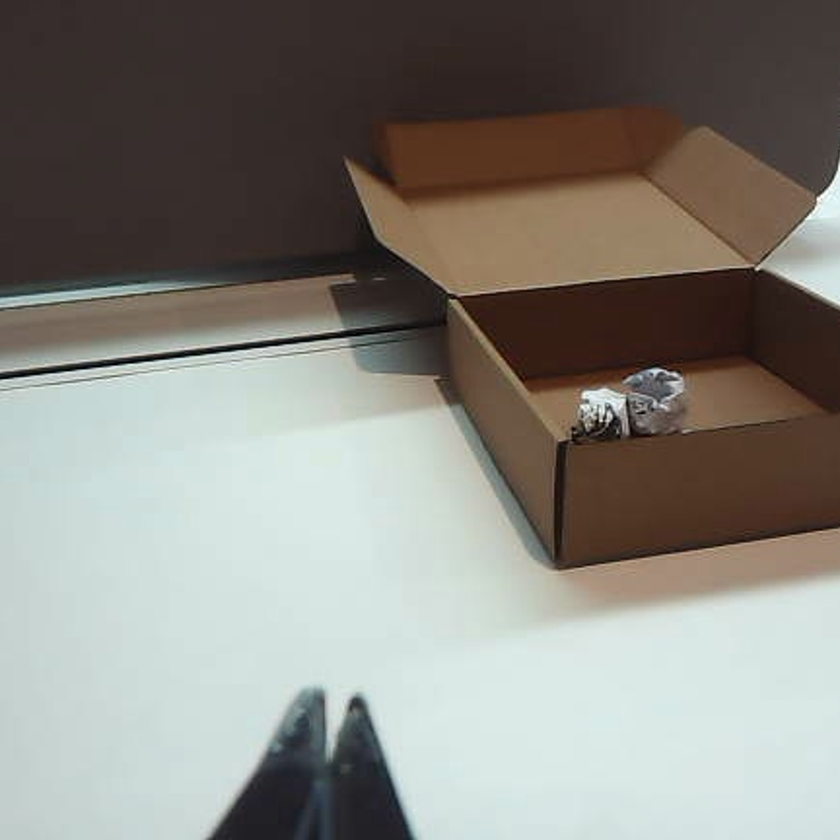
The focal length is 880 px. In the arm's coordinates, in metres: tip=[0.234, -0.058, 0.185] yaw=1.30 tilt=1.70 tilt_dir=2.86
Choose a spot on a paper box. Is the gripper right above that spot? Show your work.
Paper box: pixel (714, 471)
Going straight down, the gripper lands: below the image
Error right in the image ≈ 0.129 m
Error up in the image ≈ 0.262 m
Image right, in the arm's axes = (cos(yaw), sin(yaw)) = (cos(1.30), sin(1.30)) = (0.267, 0.964)
Image up, in the arm's axes = (-sin(yaw), cos(yaw)) = (-0.964, 0.267)
Move = error right × image right + error up × image up = 0.129 × (0.267, 0.964) + 0.262 × (-0.964, 0.267) = (-0.218, 0.194) m
Target = tip + move = (0.234, -0.058) + (-0.218, 0.194) = (0.016, 0.136) m
Length of the move = √((-0.218)² + 0.194²) = 0.292 m
Lined up (within 0.02 m)? 0.292 ≥ 0.02, so no
